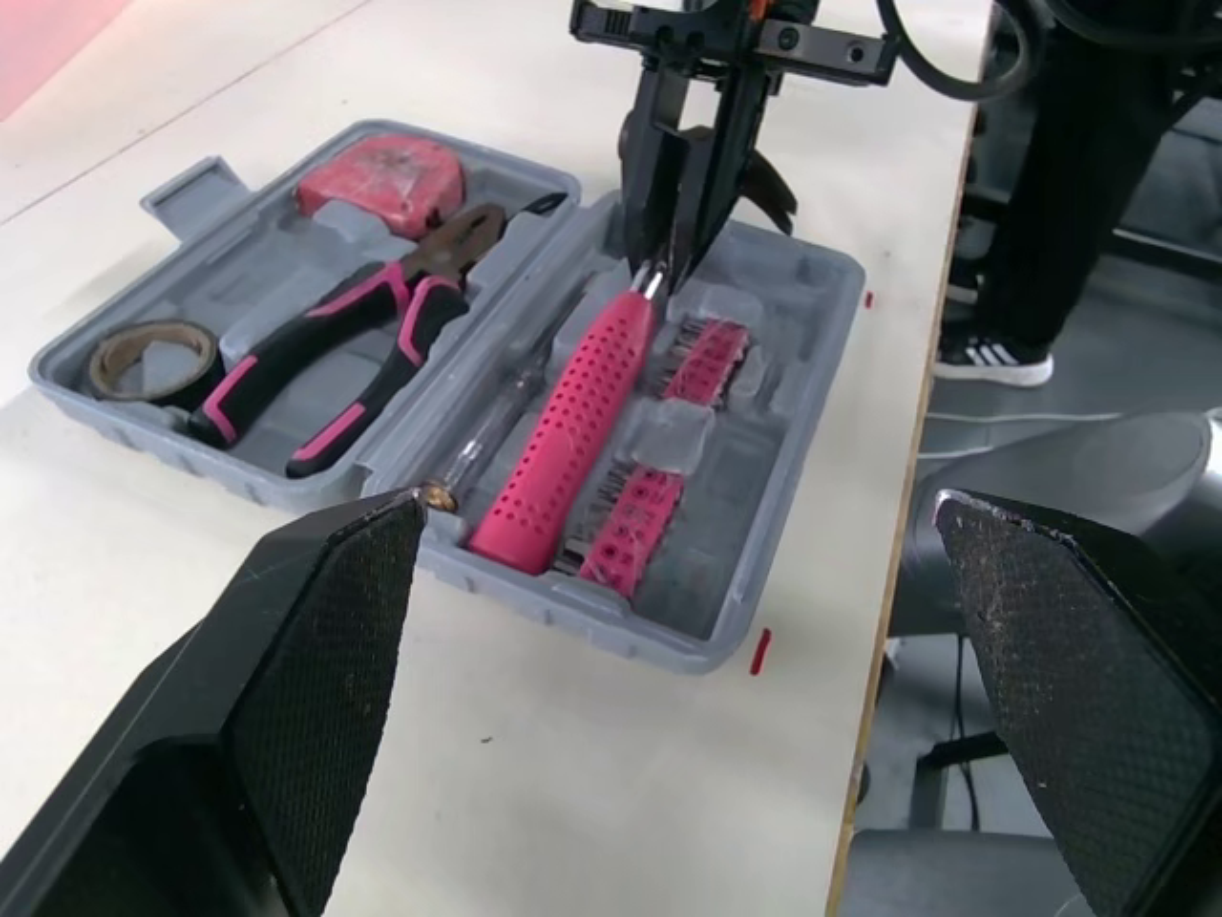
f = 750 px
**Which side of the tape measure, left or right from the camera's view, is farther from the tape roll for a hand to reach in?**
right

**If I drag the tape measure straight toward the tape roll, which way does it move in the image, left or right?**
left

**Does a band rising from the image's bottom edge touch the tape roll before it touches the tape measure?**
yes

